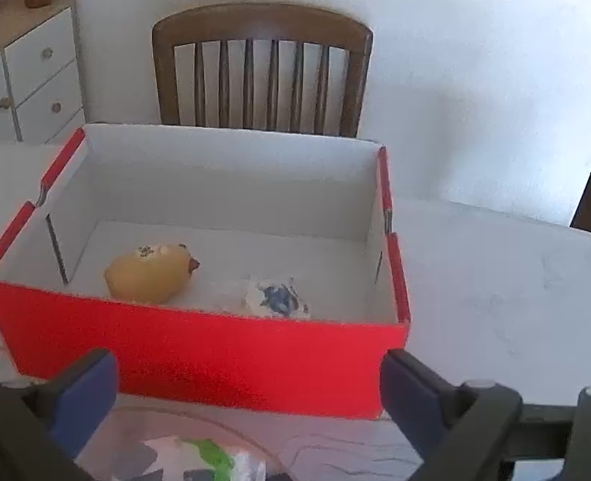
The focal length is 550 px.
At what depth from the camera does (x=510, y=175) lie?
1261 mm

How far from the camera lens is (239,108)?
1176 millimetres

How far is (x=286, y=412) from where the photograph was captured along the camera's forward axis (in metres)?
0.377

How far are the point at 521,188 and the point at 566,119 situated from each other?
0.700 ft

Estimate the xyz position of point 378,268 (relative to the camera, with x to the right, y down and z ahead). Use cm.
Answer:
(6.3, 2.2, 41.5)

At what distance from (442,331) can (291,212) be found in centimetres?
17.6

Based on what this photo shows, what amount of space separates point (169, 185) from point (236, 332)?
22.7 cm

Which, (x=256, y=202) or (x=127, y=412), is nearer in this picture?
(x=127, y=412)

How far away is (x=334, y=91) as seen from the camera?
45.29 inches

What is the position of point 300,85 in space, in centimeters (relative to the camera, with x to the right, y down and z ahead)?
(1.3, -33.2, 114.7)

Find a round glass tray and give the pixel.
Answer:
[190, 427]

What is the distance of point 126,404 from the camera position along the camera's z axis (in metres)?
0.372

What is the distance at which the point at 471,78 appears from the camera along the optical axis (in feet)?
3.693

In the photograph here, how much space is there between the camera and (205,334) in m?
0.317

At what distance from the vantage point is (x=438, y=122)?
1204mm

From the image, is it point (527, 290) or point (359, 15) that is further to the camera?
point (359, 15)

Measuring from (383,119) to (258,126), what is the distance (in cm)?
28.5

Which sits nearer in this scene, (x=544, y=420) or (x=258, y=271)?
(x=544, y=420)
